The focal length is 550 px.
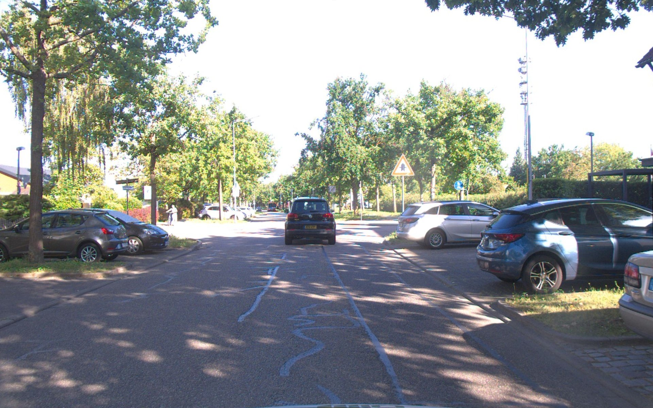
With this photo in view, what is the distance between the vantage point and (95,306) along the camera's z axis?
904 cm

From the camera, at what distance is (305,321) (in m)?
7.12

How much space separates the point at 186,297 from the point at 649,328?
22.9 ft

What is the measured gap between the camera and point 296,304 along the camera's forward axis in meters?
8.33

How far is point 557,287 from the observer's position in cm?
839

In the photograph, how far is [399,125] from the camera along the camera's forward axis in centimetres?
2090

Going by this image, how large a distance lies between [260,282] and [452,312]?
431 centimetres

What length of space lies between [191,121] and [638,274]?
18662 mm

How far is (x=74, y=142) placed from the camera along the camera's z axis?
81.3 feet

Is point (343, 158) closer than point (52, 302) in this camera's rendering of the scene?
No

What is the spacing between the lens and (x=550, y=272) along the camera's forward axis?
890cm

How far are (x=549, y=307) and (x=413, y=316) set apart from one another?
1.83m

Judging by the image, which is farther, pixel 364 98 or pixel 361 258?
pixel 364 98

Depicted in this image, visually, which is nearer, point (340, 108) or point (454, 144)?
point (454, 144)

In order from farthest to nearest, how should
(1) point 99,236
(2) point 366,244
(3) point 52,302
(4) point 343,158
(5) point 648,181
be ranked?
1. (4) point 343,158
2. (5) point 648,181
3. (2) point 366,244
4. (1) point 99,236
5. (3) point 52,302

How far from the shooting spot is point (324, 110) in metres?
47.6

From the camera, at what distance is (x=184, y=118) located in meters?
20.8

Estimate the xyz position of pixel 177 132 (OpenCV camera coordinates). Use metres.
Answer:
(-5.84, -2.46, 20.74)

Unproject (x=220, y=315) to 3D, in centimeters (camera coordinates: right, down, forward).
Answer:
(-152, 150, 754)

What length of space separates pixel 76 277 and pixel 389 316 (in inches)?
319

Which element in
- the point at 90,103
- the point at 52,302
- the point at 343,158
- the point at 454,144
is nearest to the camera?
the point at 52,302

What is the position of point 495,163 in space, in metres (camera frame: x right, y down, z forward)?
(12.67, -2.75, 42.50)

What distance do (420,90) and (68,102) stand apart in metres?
15.4
